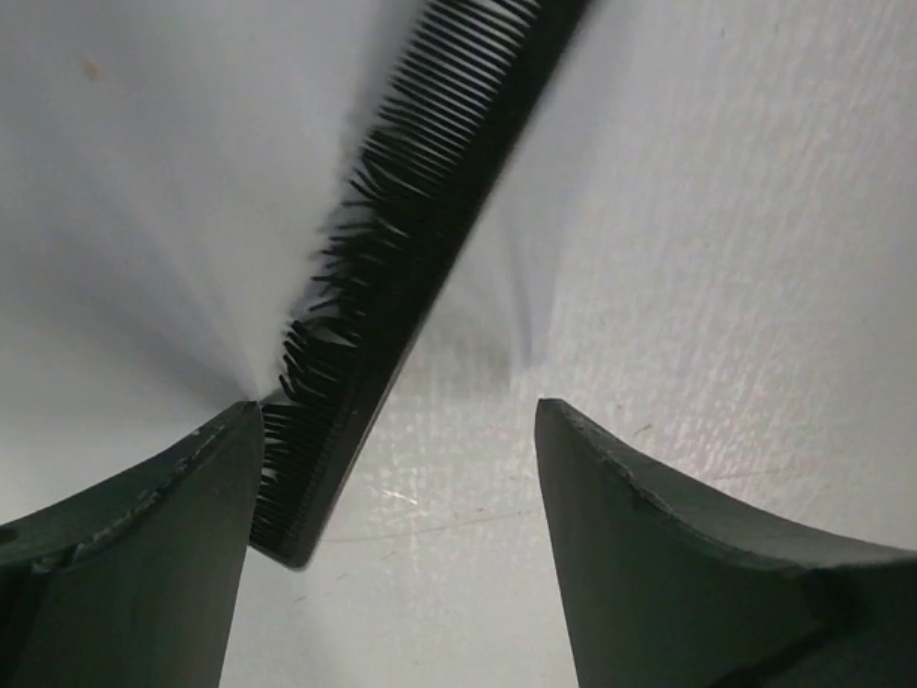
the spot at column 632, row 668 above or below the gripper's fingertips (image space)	below
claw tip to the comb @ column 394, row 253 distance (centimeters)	4.0
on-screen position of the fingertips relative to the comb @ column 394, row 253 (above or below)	below
